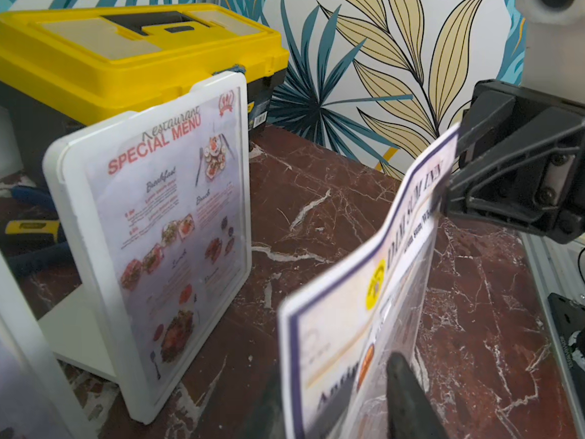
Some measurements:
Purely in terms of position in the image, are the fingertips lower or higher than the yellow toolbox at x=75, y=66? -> lower
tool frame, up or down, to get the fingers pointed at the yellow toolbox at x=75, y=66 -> up
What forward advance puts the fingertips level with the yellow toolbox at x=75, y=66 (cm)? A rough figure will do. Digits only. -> 25
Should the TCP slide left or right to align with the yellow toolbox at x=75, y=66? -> left
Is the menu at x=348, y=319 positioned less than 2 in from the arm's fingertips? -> yes
